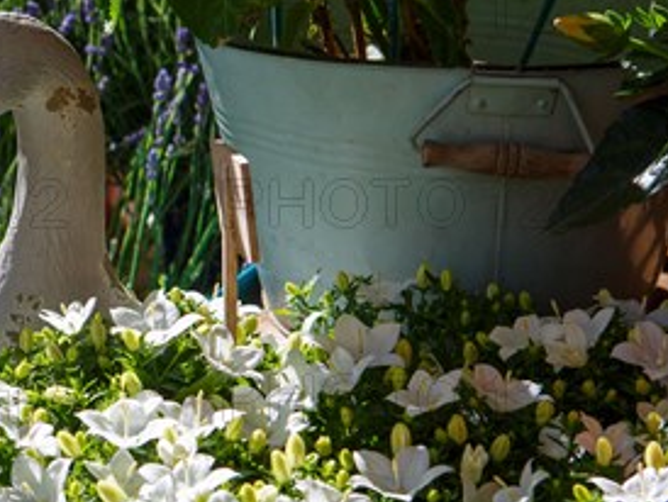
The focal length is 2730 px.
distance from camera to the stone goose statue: 1.6 m
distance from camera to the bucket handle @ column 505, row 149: 1.5 m
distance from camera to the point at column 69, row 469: 1.3 m
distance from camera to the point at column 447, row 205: 1.5 m
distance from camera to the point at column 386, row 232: 1.5 m
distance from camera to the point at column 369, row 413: 1.4 m
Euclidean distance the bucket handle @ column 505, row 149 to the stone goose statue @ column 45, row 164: 0.3 m
